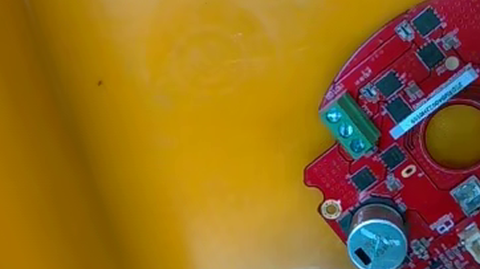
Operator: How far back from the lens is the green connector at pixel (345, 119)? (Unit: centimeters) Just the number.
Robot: 13.5
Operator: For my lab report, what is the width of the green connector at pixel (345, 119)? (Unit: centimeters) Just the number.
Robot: 1.6
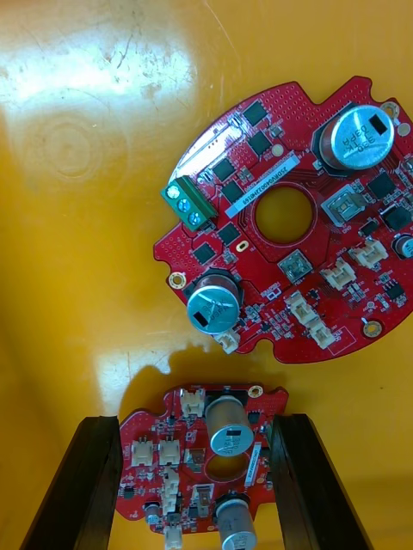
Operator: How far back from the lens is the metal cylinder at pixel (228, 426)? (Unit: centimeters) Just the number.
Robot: 11.8
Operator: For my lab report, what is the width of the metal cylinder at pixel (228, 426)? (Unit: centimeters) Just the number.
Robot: 1.5
